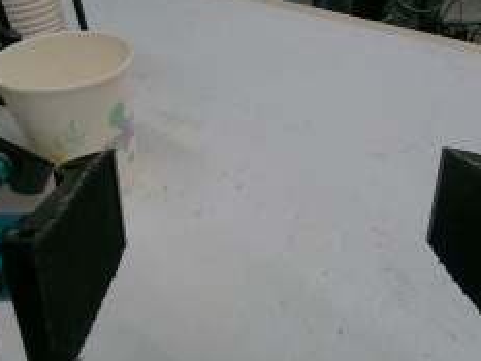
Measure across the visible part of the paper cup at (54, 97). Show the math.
True size ~ 6.1 cm
Edges: (5, 99), (133, 94)
Size in the image = sqrt((133 - 5)**2 + (99 - 94)**2) = 128 px
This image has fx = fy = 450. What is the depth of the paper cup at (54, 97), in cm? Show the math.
Depth = focal length * true size / size in the image = 450 * 6.1 / 128 = 21.4 cm
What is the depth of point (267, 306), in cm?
21.2
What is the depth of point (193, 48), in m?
0.427
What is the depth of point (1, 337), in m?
0.201
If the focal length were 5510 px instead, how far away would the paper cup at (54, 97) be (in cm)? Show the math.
Depth = focal length * true size / size in the image = 5510 * 6.1 / 128 = 262.6 cm
